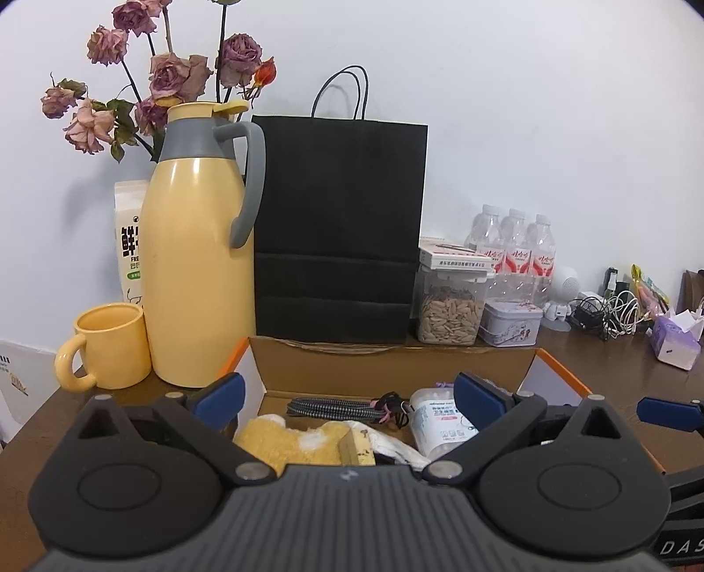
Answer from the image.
Q1. Need to know if point (561, 347) is further from the camera than point (189, 350). Answer yes or no.
A1. Yes.

Q2. Is point (415, 522) nearer to the camera than point (573, 258), or the other way round?
A2. point (415, 522)

Q3. How far off is point (568, 473) from whoever took this picture? In centimeters, please. Round it. Digits only.
A3. 5

Q4. Which is more close to camera, point (272, 120) or point (524, 267)?
A4. point (272, 120)

Q5. Measure the straight-line distance from point (415, 522) to point (561, 347). In centimeters, please. Round it. Digits only.
A5. 60

